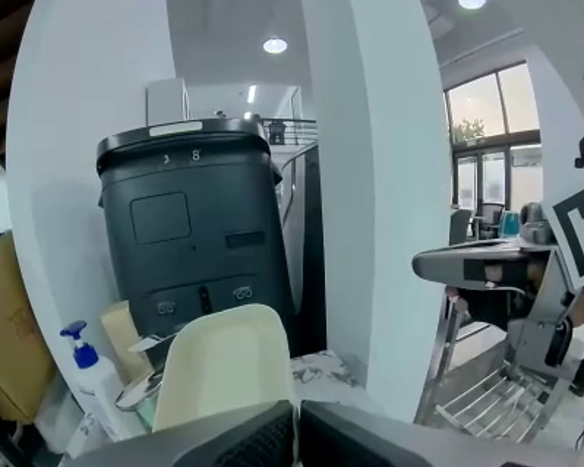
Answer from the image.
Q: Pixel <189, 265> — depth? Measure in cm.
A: 59 centimeters.
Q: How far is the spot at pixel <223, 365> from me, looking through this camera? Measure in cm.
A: 12 centimeters.
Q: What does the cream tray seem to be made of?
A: It looks like it is made of plastic.
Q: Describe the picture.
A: A gripper is at a cream tray on a marble-patterned surface, with a blue-topped pump bottle and a large dark container behind it, and white pillars, metal framing and windows in the background.
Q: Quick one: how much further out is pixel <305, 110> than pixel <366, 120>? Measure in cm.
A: 466 centimeters.
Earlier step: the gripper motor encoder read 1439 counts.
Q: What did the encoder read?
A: The gripper motor encoder read 1439 counts.
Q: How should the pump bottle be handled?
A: Keep upright, grip the body, avoid pressing the pump
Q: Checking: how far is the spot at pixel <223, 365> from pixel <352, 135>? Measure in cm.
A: 45 centimeters.
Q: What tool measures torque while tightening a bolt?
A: A torque wrench
